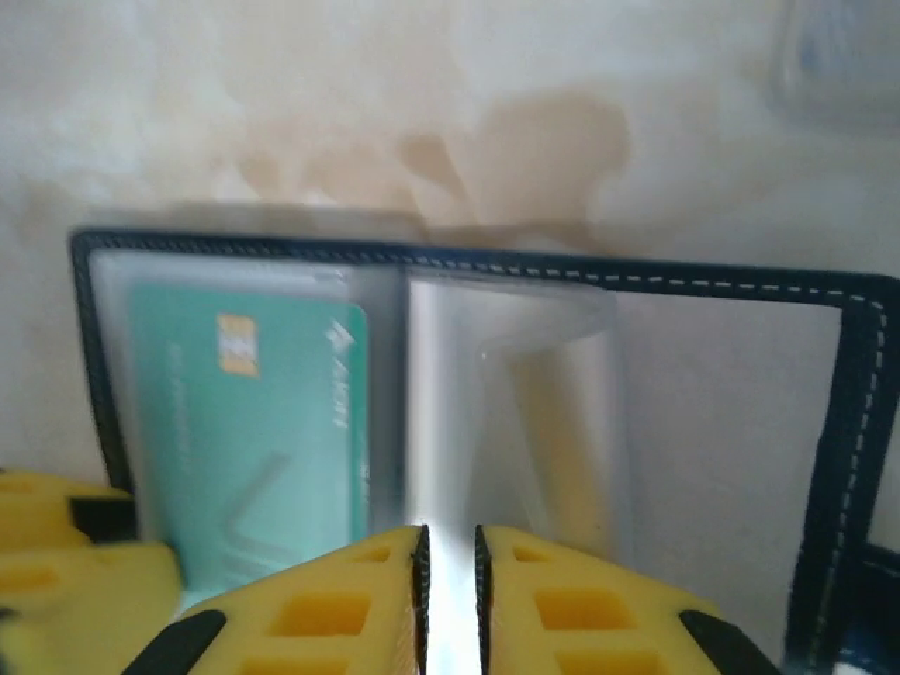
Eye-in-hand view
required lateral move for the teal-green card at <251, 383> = Left.
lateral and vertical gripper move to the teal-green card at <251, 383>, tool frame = Left 4cm, up 2cm.
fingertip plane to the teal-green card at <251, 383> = 2cm.
